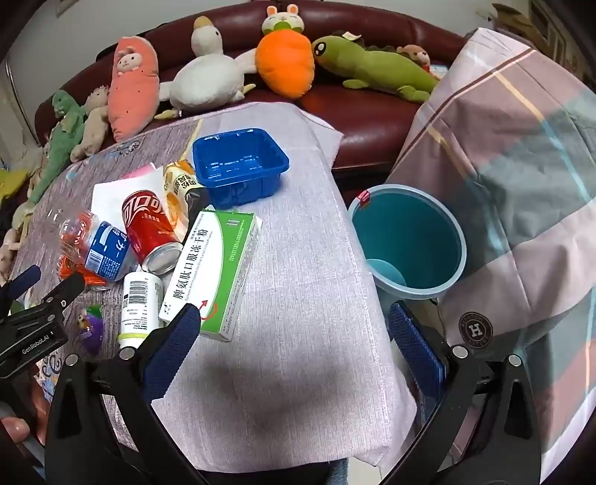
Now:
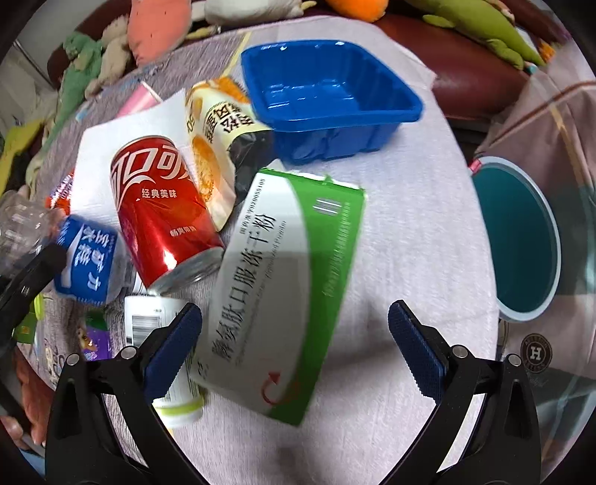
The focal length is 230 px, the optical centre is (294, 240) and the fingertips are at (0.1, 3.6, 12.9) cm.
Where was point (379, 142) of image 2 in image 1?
[269, 190]
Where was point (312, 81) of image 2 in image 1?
[237, 158]
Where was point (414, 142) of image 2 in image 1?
[296, 186]
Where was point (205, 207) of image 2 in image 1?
[173, 231]
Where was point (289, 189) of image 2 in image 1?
[214, 217]
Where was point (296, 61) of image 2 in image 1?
[226, 145]
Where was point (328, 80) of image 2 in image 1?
[247, 156]
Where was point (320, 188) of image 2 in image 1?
[230, 215]
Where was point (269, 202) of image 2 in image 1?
[205, 223]
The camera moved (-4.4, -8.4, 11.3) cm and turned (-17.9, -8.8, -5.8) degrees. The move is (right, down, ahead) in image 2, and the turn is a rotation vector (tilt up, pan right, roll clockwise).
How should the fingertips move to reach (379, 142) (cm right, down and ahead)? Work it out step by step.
Same point in image 1: (269, 190)
Lens distortion: too large to triangulate
Estimated depth: about 15.8 cm
Right of the camera: about 6.6 cm
Down from the camera: about -7.6 cm
Offset = (right, down, depth) - fingertips = (6.6, -7.6, 15.8) - (0.1, 3.6, 12.9) = (6.5, -11.2, 2.9) cm
Between the fingers? no
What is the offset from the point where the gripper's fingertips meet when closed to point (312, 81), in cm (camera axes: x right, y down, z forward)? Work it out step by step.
Same point in image 1: (237, 158)
Lens distortion: too large to triangulate
Estimated depth: about 20.4 cm
Right of the camera: about 2.0 cm
Down from the camera: about -17.1 cm
Offset = (right, down, depth) - fingertips = (2.0, -17.1, 20.4) - (0.1, 3.6, 12.9) = (1.9, -20.7, 7.5) cm
Between the fingers? no
